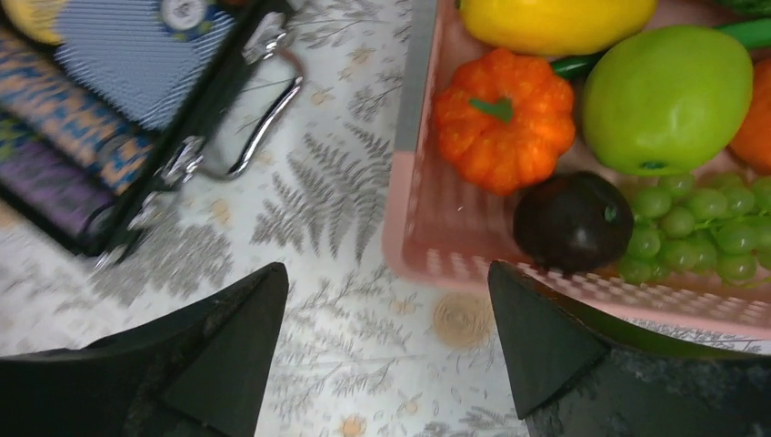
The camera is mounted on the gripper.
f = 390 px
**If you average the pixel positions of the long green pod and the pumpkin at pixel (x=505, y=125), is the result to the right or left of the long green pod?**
left

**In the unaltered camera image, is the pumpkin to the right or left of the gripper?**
right

